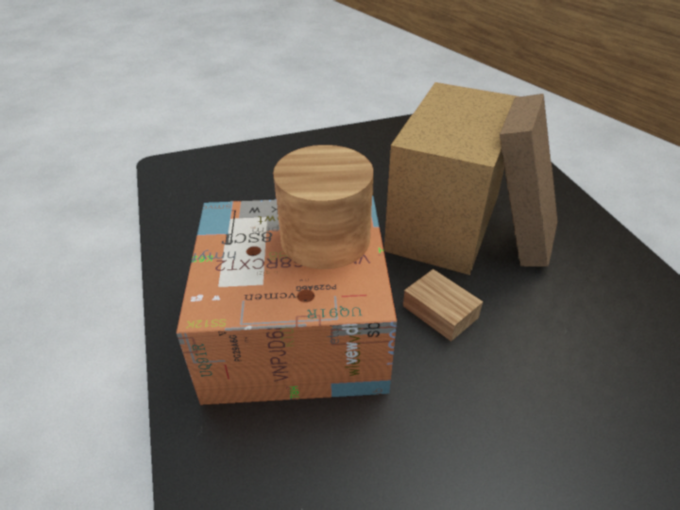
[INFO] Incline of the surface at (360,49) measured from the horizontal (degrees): 0 degrees
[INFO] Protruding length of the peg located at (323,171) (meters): 0.043 m
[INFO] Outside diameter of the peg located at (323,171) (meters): 0.049 m
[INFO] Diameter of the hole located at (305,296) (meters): 0.009 m
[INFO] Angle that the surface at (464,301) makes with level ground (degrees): 0 degrees
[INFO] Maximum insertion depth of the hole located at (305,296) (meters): 0.007 m
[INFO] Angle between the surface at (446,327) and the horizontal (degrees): 89 degrees
